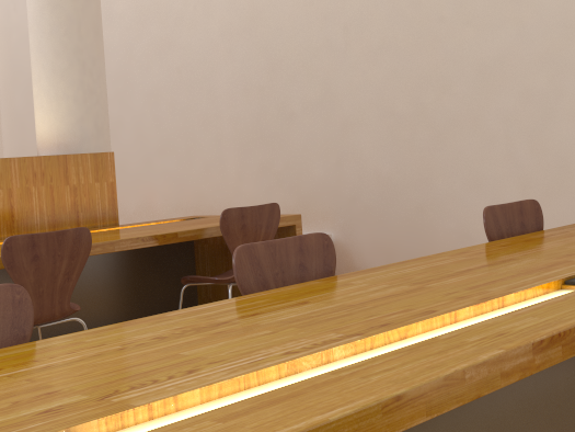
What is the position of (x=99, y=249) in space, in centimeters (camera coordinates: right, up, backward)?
(-76, -14, -388)

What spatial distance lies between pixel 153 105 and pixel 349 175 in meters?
1.87

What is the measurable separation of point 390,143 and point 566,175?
1.10m

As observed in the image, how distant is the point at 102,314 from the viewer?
15.8 ft

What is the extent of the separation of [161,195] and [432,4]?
2638mm

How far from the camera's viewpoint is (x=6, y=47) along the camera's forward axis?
8.47 m

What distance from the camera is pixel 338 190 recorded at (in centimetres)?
627

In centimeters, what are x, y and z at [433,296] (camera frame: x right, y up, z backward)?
(28, -16, -197)

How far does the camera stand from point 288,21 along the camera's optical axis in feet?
21.0

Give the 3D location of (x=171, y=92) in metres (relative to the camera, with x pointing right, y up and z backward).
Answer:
(-0.86, 0.92, -7.17)

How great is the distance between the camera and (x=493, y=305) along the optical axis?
1.90 m

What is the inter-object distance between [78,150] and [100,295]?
0.96m

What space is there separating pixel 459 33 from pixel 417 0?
34 centimetres

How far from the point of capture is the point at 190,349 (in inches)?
61.5

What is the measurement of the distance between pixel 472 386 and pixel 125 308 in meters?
3.74

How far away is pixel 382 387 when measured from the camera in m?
1.25

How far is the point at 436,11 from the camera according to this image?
225 inches

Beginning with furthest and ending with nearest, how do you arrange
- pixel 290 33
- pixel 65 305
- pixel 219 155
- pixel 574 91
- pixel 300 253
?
pixel 219 155 → pixel 290 33 → pixel 574 91 → pixel 65 305 → pixel 300 253

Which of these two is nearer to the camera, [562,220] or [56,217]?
[56,217]

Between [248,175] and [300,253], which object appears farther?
[248,175]

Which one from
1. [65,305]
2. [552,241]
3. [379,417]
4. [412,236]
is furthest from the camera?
[412,236]

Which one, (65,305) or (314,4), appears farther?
(314,4)

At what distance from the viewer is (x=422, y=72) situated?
581 centimetres
